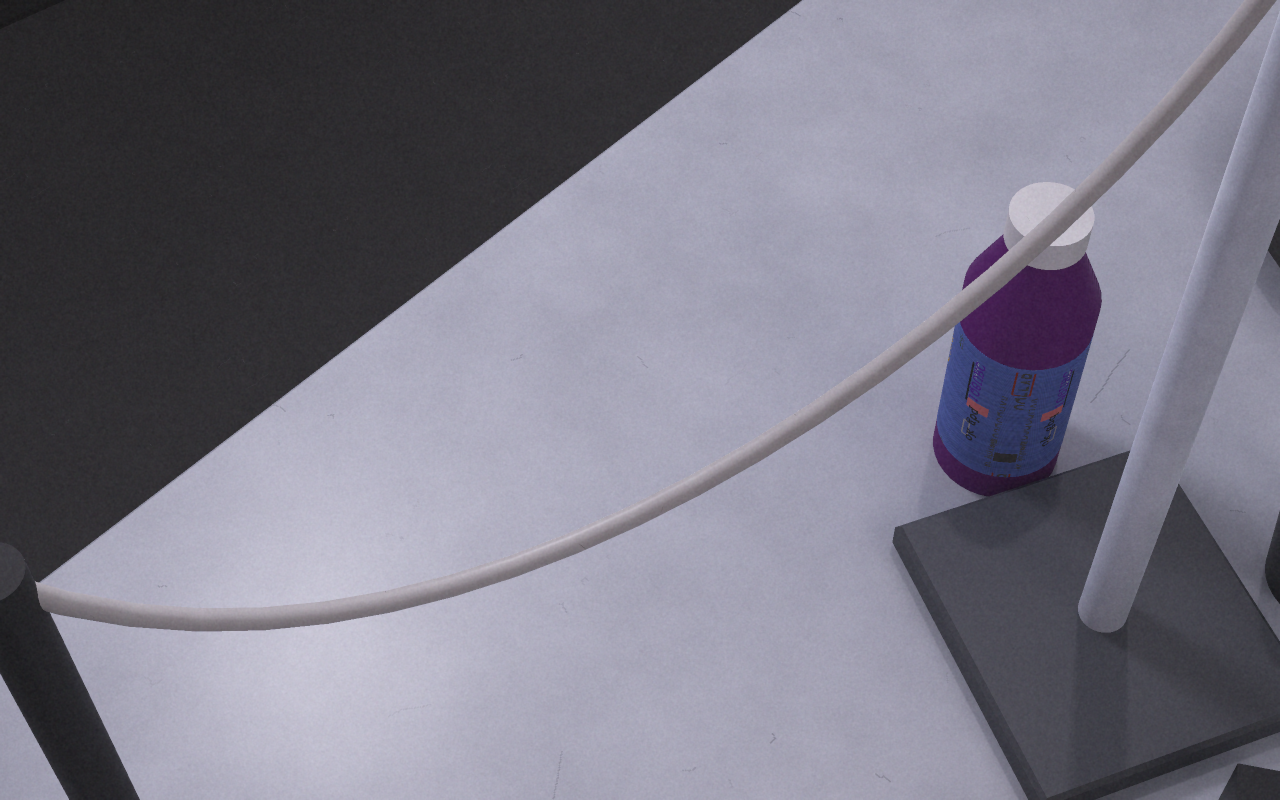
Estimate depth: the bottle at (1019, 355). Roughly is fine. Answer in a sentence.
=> Measured from the camera, the bottle at (1019, 355) is 0.73 m away.
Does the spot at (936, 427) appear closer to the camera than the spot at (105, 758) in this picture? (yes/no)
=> no
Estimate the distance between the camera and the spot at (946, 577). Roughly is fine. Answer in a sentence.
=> The distance from the camera to the spot at (946, 577) is 0.77 m.
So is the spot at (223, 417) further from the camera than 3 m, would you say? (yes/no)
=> no
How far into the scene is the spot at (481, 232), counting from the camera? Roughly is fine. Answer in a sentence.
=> In this image, the depth of the spot at (481, 232) is roughly 1.99 m.
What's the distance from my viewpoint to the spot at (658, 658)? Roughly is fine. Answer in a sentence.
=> In camera coordinates, the spot at (658, 658) has a depth of 0.76 m.
